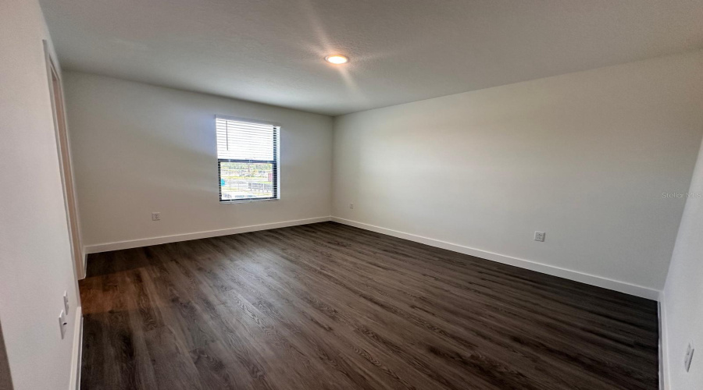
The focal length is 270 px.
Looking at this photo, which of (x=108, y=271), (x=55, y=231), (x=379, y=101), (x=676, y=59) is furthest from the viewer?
(x=379, y=101)

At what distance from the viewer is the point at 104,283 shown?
263cm

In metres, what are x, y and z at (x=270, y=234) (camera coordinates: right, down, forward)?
(-1.42, 0.69, 4.71)

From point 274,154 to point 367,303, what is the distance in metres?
3.53

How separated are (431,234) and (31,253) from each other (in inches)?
162

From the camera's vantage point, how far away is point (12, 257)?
2.61ft

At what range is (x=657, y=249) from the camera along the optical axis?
255 centimetres

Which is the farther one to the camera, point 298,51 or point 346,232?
point 346,232

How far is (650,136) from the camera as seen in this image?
2.52 metres

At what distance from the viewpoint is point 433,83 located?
3.30m

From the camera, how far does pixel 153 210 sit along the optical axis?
12.6ft

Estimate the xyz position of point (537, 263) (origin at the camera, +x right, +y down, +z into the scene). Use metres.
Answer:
(2.26, 0.83, 3.26)

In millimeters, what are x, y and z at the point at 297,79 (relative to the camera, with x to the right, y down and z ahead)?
(-659, -1399, 3244)

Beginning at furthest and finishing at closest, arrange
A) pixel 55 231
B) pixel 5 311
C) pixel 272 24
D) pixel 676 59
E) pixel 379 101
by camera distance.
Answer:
pixel 379 101, pixel 676 59, pixel 272 24, pixel 55 231, pixel 5 311

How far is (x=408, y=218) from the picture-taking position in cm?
455

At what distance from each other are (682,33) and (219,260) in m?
4.78

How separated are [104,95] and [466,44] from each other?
4.22 m

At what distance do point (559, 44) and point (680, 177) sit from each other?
168 cm

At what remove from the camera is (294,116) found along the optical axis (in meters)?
5.15

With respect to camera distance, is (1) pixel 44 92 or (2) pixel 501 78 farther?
(2) pixel 501 78

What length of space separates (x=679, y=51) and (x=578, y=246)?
196 cm

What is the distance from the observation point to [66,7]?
5.98 feet

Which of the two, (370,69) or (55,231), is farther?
(370,69)
